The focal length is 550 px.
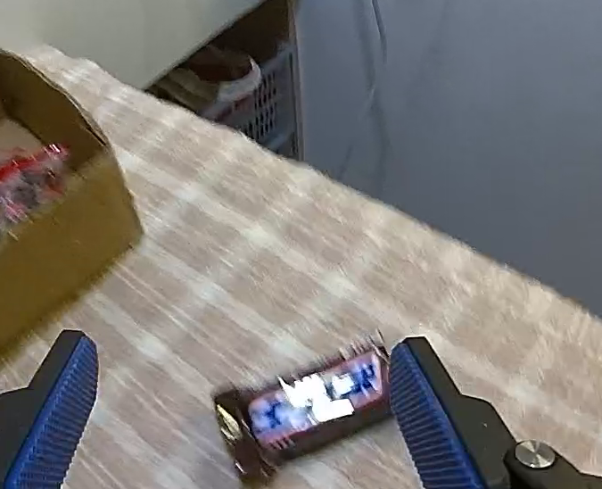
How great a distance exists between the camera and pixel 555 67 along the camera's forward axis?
1.879 ft

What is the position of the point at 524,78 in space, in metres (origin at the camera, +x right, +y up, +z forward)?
(0.277, 0.195, 0.609)

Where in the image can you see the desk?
[502, 319]

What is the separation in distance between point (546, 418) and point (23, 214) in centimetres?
25.9

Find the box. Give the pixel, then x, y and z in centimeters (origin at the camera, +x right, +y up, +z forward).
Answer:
(20, 283), at (-12.2, -1.9, 21.9)

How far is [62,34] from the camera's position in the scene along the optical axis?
43.2 centimetres

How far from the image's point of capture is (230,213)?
0.929 feet

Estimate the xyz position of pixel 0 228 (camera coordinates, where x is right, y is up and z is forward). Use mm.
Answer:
(-159, 6, 262)

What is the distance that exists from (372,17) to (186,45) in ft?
0.86

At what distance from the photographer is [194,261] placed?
26.8 cm

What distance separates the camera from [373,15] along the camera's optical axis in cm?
68.3

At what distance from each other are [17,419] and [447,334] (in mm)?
196

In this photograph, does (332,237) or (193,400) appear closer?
(193,400)

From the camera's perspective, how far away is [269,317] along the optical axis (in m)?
0.25

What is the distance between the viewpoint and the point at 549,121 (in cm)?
62.9

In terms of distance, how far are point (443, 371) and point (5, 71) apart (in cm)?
31.9

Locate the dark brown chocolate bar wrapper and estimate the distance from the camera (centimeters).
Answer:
(306, 408), 20.5 centimeters

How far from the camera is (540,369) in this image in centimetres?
22.8

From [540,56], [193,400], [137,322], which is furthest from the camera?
[540,56]

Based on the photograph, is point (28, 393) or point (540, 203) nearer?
point (28, 393)
